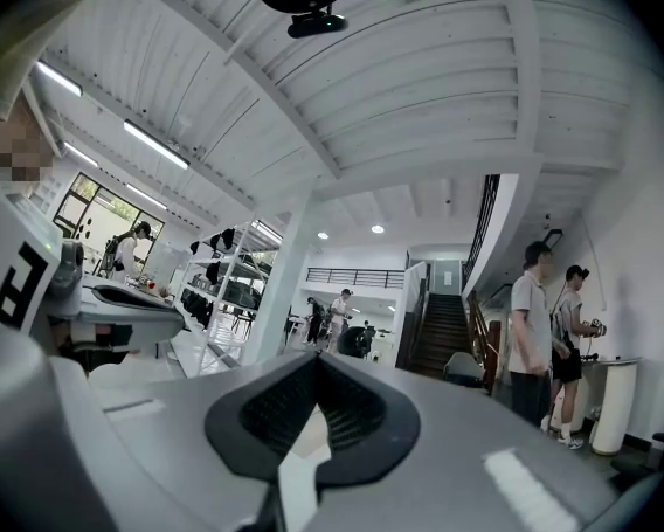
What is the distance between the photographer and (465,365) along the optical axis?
1.546 m

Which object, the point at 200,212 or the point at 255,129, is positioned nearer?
the point at 255,129

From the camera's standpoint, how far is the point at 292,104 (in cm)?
128.9

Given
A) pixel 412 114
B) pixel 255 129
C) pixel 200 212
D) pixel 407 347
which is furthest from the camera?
pixel 200 212

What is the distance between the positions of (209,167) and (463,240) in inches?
294.17

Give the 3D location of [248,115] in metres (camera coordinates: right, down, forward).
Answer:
(-0.873, -1.619, 1.413)

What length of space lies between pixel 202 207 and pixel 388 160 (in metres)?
4.240

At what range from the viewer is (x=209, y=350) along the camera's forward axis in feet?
7.188

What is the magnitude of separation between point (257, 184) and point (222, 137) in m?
0.909

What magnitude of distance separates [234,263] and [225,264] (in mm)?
377

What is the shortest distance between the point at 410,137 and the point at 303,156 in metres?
1.212

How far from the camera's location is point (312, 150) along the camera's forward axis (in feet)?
5.250

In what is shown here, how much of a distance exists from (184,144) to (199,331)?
8.643 ft

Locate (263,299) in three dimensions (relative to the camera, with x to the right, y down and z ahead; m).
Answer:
(-0.701, 0.350, 1.708)

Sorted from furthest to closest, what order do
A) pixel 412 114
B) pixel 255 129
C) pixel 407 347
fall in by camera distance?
1. pixel 407 347
2. pixel 255 129
3. pixel 412 114

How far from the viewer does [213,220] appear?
392.8 cm

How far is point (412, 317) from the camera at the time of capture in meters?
2.647

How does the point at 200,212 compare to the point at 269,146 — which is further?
the point at 200,212

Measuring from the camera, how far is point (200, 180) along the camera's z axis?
261.8 cm

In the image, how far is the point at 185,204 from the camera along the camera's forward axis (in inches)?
130.06

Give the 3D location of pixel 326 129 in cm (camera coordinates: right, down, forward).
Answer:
(-3.9, -137.8, 150.8)

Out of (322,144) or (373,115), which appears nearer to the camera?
(373,115)

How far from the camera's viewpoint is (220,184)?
244.2 cm
